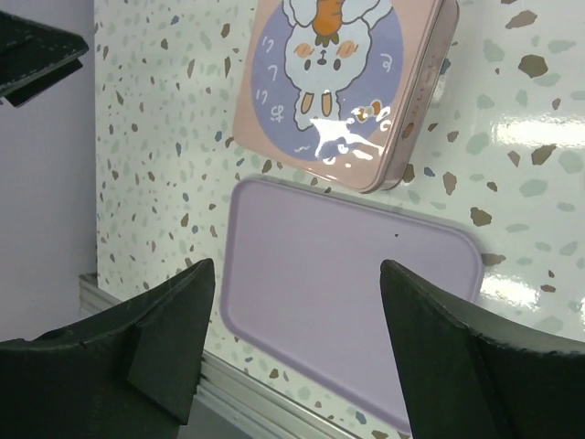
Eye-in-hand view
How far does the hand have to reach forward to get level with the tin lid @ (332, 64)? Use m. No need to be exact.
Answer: 0.23 metres
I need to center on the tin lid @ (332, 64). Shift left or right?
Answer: right
